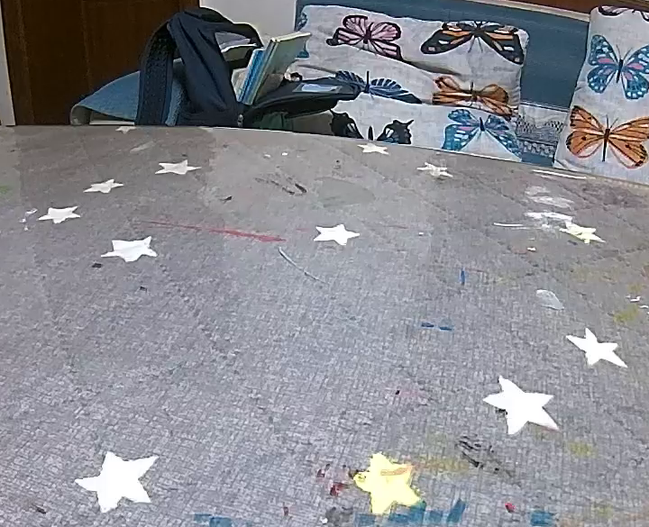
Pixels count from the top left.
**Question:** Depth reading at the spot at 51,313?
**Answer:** 25 centimeters

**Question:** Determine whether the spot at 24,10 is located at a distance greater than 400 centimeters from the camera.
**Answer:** no

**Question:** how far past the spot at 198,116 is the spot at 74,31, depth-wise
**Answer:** 118 centimeters

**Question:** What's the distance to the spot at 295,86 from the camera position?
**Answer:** 137 centimeters

